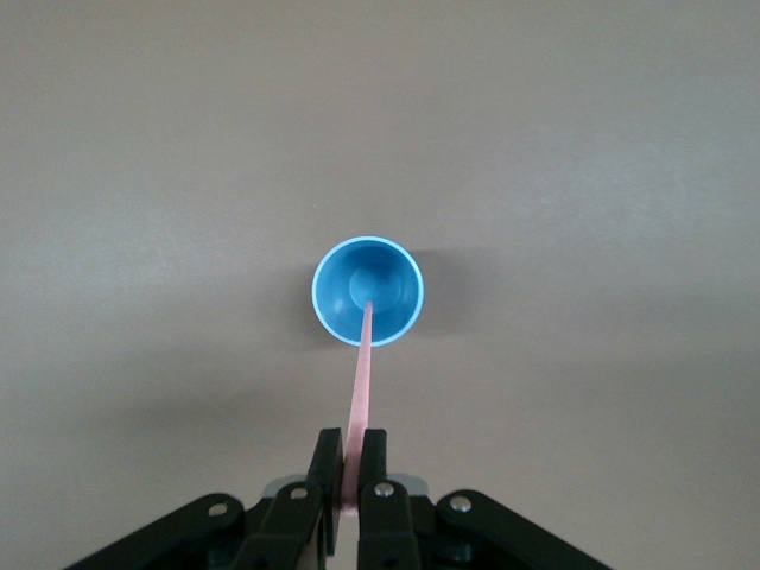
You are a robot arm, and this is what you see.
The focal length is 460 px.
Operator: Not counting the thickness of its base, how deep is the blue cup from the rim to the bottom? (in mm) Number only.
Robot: 95
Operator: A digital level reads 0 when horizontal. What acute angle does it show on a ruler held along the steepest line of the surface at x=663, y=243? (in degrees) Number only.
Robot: 0
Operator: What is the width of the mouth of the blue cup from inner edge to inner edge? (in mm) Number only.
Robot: 72
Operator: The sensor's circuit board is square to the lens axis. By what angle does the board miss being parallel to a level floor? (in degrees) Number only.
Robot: 4
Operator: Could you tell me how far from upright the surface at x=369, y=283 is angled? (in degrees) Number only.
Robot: 82
